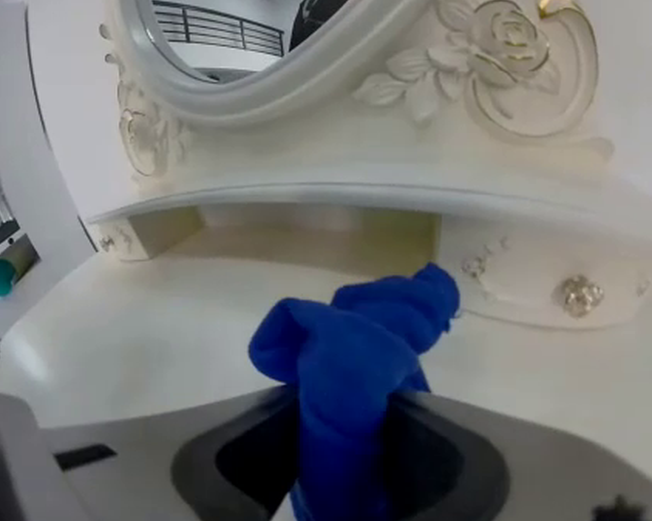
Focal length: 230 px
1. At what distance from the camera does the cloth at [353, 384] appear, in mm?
80 mm
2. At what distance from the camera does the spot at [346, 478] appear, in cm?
7.1 cm
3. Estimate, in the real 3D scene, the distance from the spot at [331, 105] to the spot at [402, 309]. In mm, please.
206 mm
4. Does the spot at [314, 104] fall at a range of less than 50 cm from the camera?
Yes
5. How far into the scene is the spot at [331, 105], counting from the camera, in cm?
20.6 cm
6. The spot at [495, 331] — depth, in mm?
128 mm
